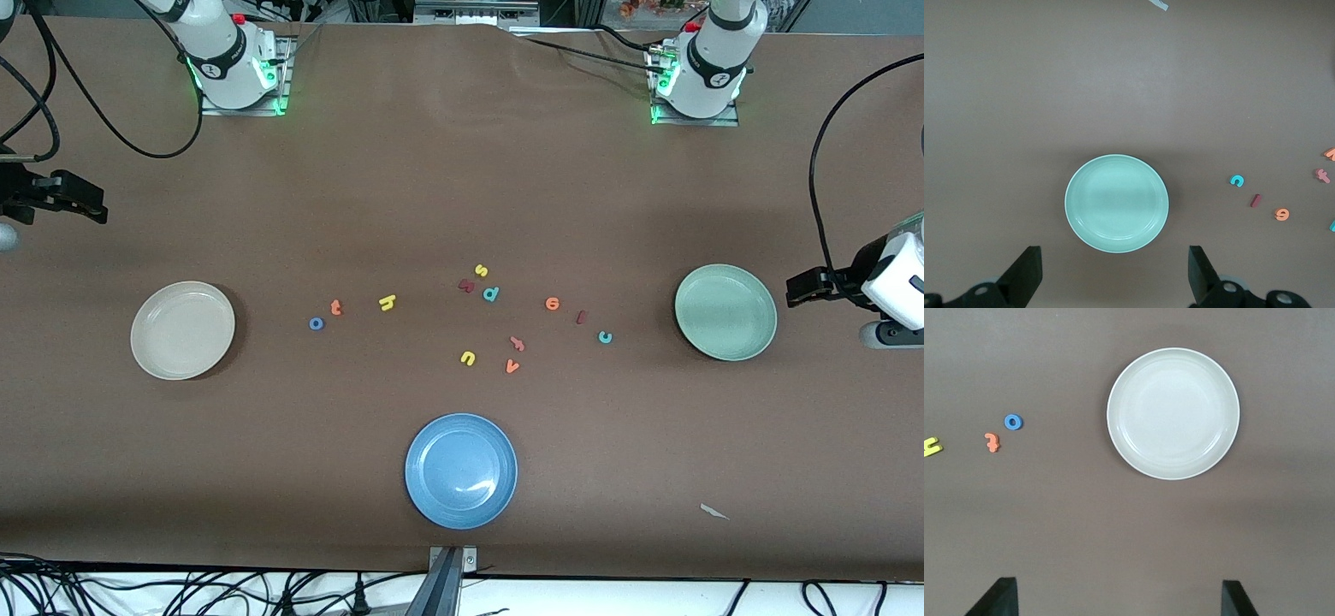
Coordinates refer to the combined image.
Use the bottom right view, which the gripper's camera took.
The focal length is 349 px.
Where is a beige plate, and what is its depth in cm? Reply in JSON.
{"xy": [1174, 415], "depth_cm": 54.4}
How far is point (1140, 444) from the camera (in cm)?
55.4
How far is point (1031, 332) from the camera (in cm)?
52.1
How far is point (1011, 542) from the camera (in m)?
0.604
